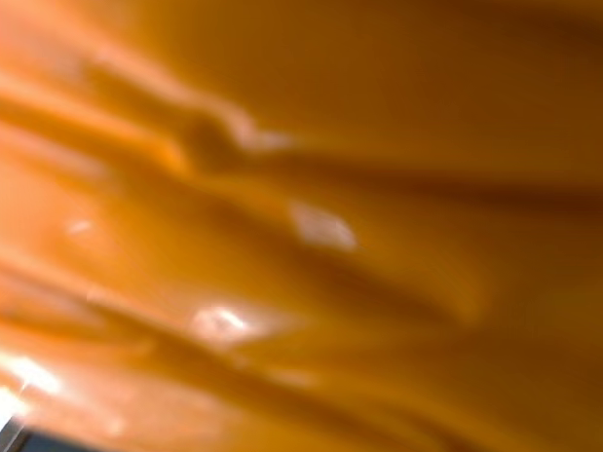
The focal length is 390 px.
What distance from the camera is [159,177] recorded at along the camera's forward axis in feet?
0.260

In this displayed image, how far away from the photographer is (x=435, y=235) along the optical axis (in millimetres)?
69

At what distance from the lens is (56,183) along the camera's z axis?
8.6cm

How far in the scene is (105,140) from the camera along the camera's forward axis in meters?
0.081

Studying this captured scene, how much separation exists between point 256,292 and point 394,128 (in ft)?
0.135

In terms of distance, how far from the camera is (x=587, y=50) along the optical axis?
61mm

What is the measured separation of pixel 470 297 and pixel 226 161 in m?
0.052

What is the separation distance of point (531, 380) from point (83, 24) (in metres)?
0.112

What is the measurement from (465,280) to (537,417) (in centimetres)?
3.3

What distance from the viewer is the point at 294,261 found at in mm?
76

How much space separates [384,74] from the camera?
0.067 metres

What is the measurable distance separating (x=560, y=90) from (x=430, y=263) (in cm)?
3.6

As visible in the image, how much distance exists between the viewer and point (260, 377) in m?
0.084

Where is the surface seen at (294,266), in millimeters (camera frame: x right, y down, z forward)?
(-1, 8, 76)

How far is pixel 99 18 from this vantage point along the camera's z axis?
74mm

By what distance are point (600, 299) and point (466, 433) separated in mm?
37

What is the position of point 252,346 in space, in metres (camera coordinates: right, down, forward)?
(-0.010, 0.026, 0.082)

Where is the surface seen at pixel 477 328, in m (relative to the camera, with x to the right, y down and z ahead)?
(0.033, 0.020, 0.072)
